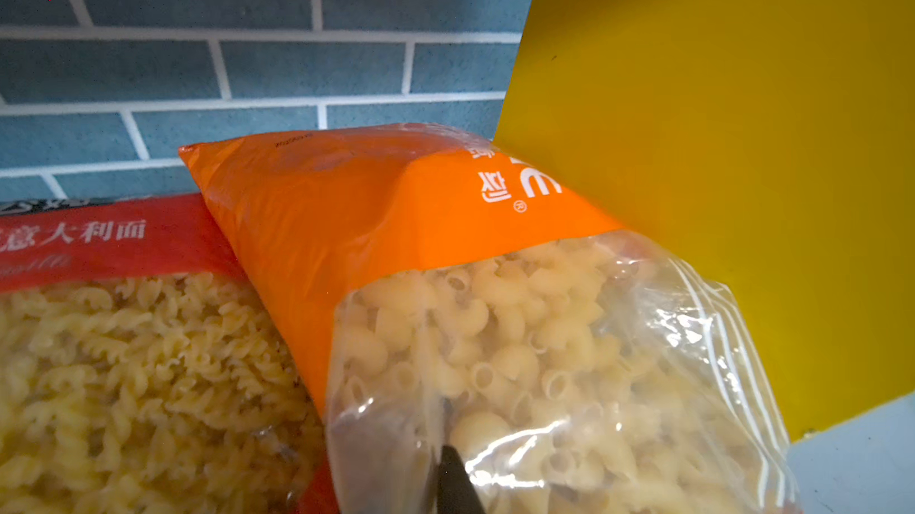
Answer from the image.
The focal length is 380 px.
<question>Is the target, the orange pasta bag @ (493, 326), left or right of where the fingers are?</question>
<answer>Right.</answer>
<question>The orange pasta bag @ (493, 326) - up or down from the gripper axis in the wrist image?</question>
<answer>Up.</answer>
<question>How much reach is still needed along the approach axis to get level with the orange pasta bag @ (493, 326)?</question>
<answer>30 mm.</answer>
